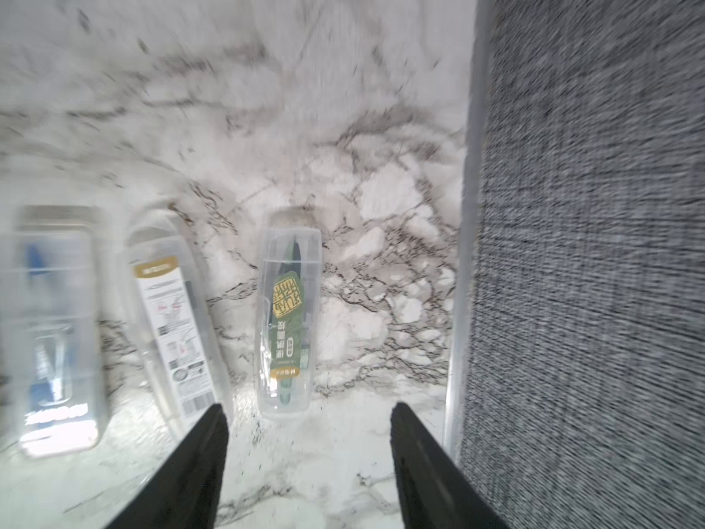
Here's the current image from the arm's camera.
Query: What distance lies between the compass set cases at [291, 320] and the tips of the gripper, in cm? A rough figure will do. Answer in JSON.
Result: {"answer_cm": 12}
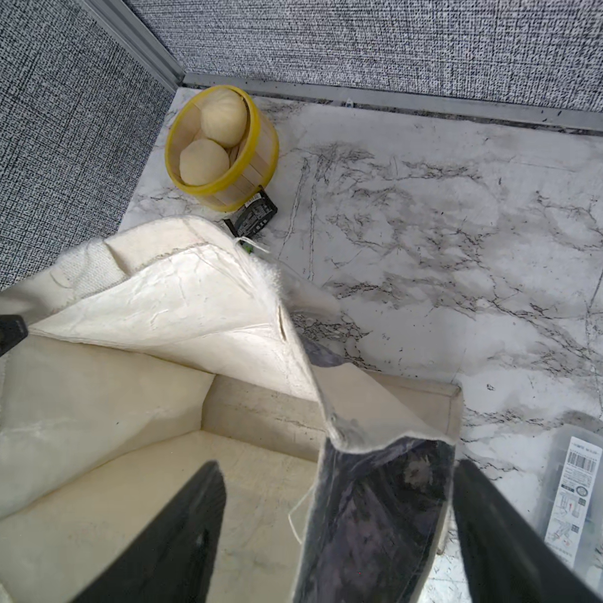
Query: What distance lies between the cases at [571, 490] and the tips of the gripper, in cm? A rough figure will do. Answer in JSON.
Result: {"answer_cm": 33}
